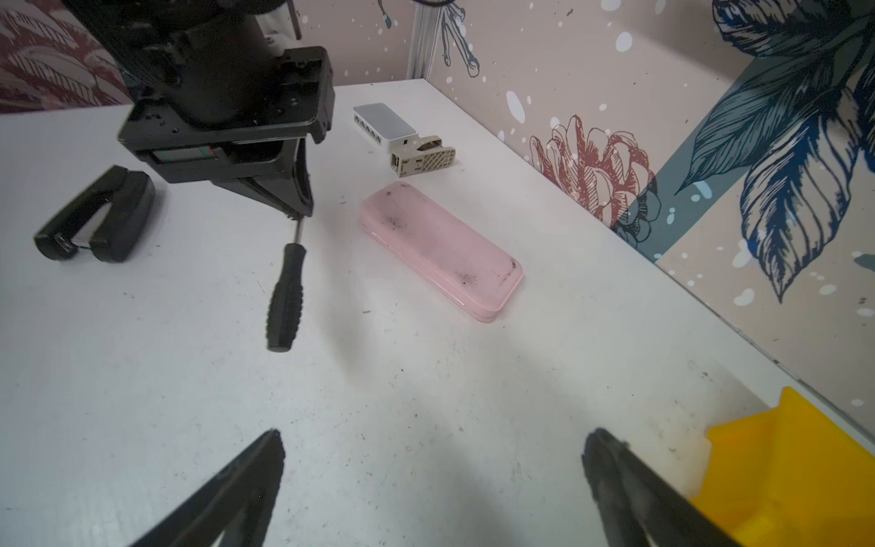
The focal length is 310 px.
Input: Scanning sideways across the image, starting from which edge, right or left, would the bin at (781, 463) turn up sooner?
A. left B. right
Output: B.
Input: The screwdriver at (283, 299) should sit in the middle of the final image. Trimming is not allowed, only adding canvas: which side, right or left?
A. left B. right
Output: A.
